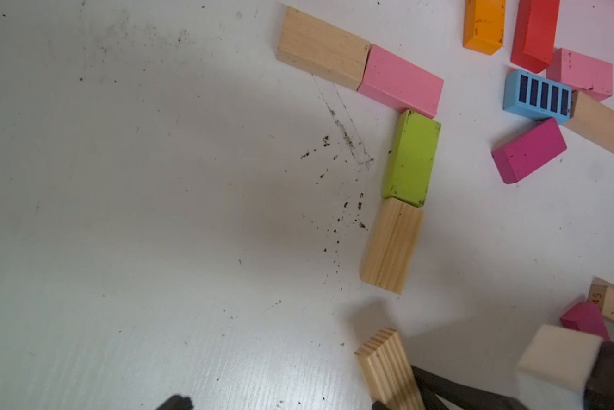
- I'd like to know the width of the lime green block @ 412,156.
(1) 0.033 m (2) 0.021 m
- 1
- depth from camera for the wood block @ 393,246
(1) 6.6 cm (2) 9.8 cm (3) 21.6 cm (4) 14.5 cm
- 3
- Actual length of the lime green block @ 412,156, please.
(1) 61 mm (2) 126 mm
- 1
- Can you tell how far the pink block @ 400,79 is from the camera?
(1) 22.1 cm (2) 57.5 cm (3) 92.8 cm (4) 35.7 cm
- 1
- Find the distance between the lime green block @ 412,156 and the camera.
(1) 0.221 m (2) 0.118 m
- 1
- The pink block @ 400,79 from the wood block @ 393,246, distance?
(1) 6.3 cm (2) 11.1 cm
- 2
